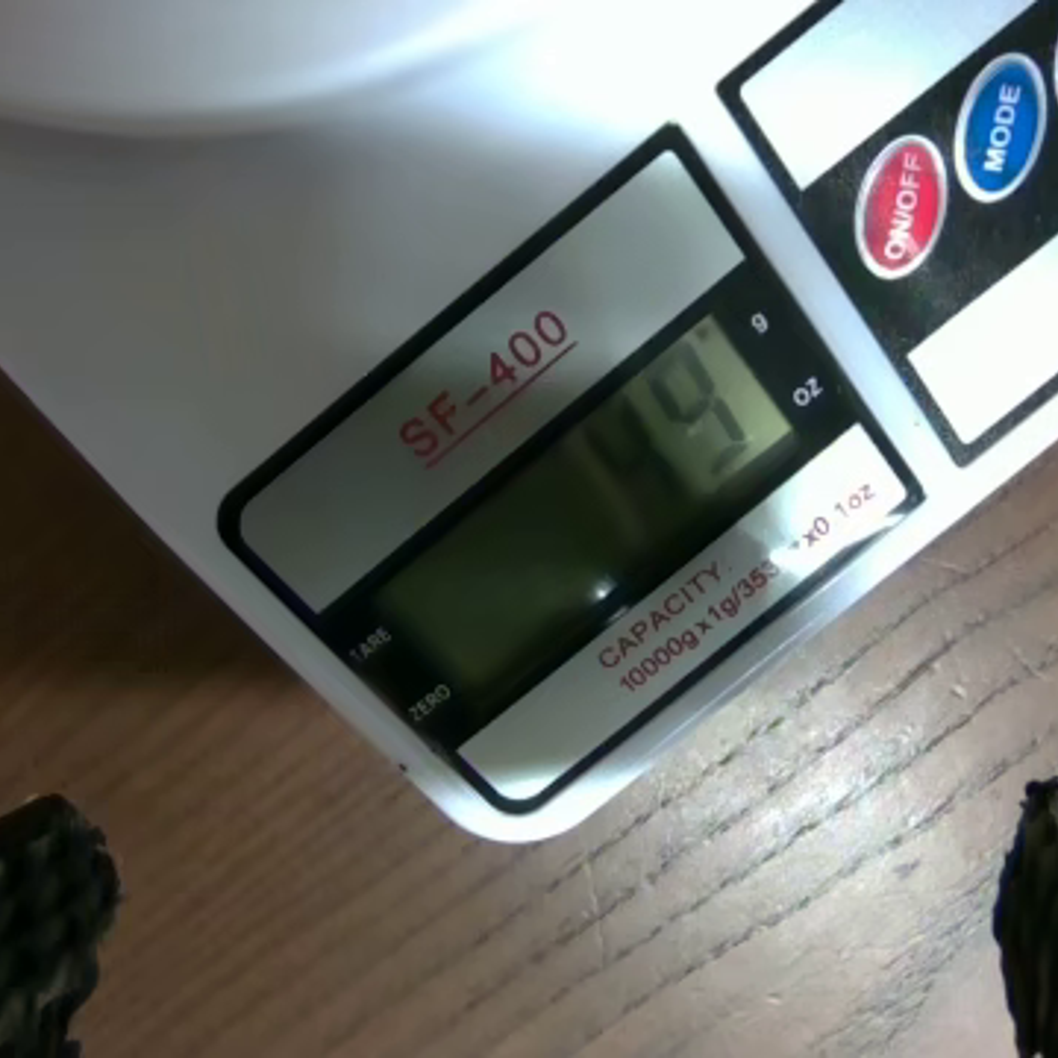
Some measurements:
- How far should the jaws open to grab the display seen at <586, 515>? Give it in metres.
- 0.020 m
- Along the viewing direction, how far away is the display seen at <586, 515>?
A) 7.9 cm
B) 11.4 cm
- B
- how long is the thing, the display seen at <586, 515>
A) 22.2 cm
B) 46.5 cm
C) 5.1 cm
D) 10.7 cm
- C
